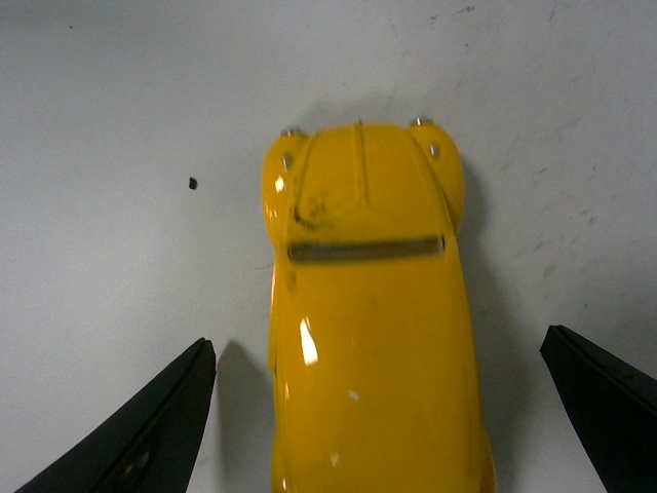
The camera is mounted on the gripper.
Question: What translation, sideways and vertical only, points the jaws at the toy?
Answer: 0.0 cm to the right, then 2.0 cm up

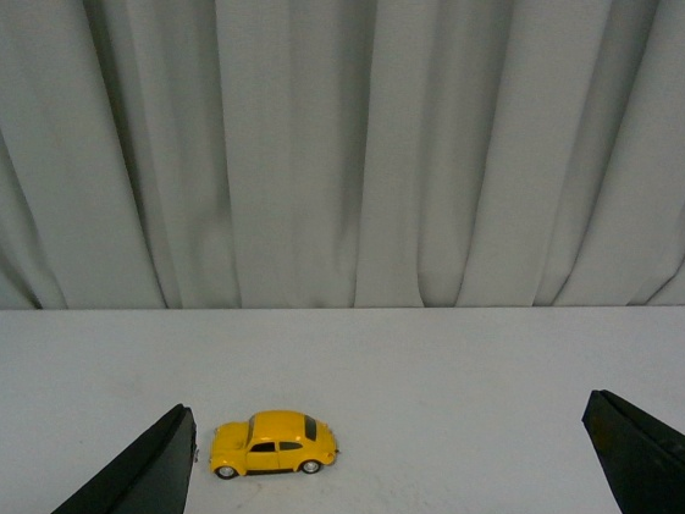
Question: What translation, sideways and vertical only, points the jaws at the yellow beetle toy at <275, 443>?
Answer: 5.0 cm to the left, then 21.1 cm down

